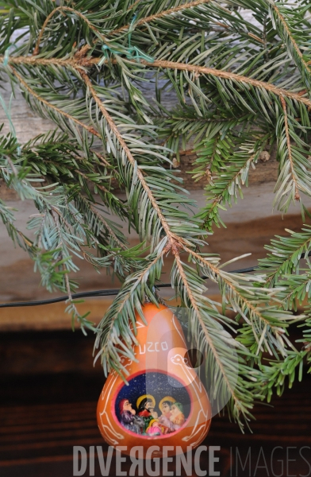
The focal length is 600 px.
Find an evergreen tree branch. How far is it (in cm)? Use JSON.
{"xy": [289, 150], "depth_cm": 42.3}
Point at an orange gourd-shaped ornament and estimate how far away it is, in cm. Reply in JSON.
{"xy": [155, 392], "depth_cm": 40.3}
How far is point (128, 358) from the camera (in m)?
0.403
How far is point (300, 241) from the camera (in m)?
0.429
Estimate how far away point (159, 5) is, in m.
0.433
